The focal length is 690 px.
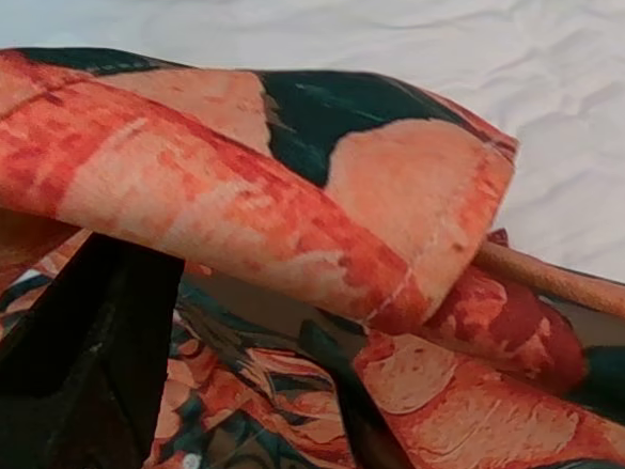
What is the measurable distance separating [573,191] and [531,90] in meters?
0.104

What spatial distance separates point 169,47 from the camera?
0.641m

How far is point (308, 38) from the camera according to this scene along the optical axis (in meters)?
0.637

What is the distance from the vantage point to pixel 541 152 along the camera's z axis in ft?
1.878

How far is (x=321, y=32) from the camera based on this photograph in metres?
0.637

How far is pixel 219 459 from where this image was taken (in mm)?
511

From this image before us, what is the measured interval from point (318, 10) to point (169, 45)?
14.0cm

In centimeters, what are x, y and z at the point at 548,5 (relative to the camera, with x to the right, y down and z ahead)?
(22.7, -22.0, 63.0)

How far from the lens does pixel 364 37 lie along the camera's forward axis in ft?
2.058

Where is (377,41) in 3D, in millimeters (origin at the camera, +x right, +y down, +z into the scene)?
(61, -177, 625)

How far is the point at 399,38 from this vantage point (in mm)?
623

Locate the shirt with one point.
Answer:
[203, 159]

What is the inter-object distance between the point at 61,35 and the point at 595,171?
49.2 cm

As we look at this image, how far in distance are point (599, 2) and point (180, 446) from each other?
0.542 m

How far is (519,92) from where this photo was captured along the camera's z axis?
594 mm
